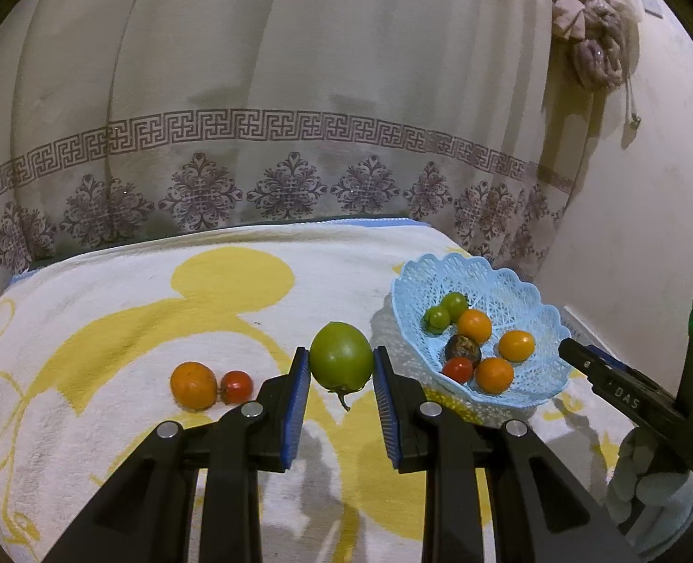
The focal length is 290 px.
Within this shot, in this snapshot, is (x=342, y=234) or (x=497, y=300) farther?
(x=342, y=234)

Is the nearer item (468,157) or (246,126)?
(246,126)

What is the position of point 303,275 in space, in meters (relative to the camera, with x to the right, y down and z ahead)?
(-0.054, -0.008, 0.355)

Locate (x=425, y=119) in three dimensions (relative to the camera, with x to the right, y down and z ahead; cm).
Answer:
(15.6, -31.6, 47.7)

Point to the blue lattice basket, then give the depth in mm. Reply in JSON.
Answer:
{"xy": [524, 301], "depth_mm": 311}

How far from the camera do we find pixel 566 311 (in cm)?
82.5

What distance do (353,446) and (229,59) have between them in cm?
48.1

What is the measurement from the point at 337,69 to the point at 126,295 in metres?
0.438

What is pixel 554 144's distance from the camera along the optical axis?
67.5cm

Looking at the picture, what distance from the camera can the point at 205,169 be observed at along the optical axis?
0.383m

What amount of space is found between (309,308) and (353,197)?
0.308 metres

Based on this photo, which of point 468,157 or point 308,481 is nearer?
point 308,481

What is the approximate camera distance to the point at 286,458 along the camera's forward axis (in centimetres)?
6.2

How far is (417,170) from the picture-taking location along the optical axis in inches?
21.25

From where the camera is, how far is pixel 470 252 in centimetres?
68.0

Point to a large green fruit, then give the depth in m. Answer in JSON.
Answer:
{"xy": [341, 362], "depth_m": 0.111}

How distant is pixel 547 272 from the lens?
2.911 ft

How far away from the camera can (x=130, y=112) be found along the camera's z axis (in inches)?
9.70

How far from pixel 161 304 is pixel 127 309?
0.141 ft
